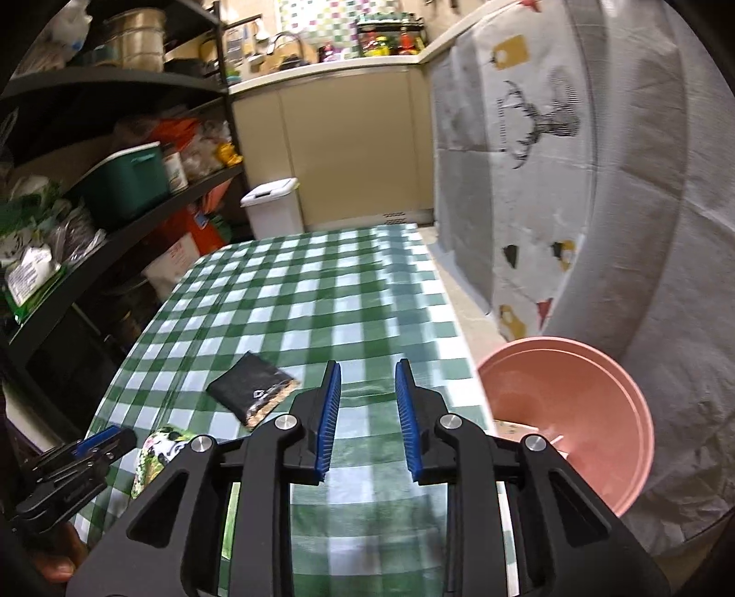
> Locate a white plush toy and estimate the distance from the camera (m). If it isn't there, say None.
None
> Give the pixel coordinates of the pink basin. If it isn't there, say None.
x=593, y=413
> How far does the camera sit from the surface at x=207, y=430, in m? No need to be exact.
0.22
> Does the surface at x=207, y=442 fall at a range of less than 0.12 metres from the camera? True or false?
true
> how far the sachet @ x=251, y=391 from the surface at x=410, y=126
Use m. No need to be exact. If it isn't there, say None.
1.18
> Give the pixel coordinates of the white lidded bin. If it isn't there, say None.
x=271, y=207
